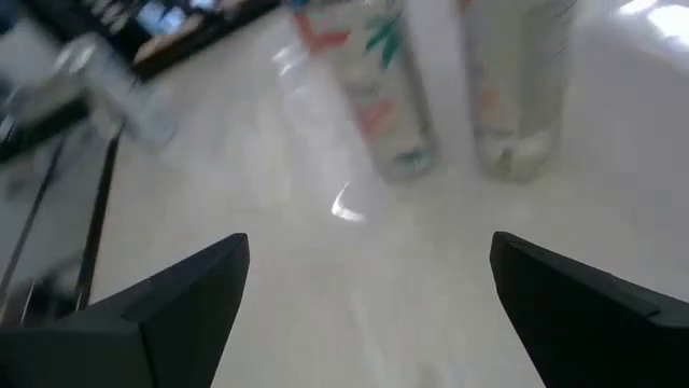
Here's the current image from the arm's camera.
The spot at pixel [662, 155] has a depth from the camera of 250 mm.
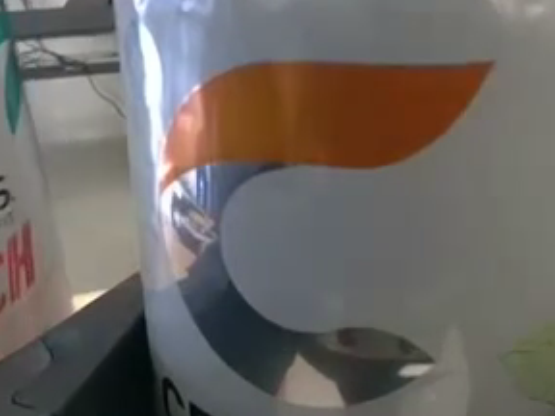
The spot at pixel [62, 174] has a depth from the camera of 2380 mm.
